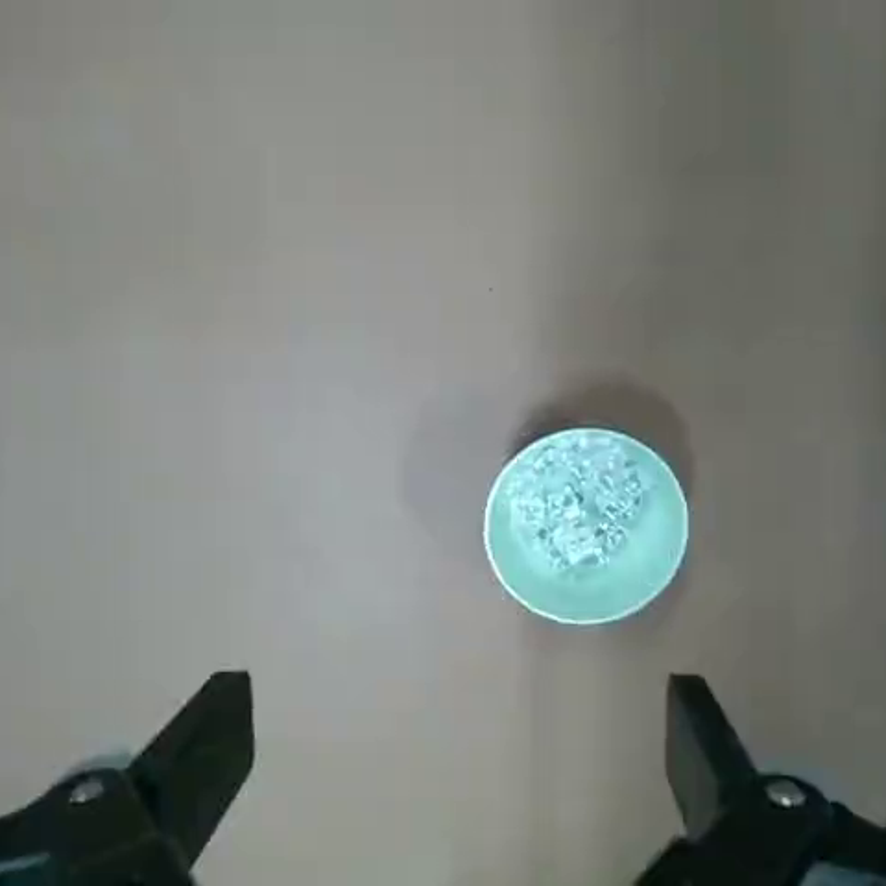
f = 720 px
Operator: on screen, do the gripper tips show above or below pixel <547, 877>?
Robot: above
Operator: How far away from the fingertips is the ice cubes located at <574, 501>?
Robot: ~14.1 inches
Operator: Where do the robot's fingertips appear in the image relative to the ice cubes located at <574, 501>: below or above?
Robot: below
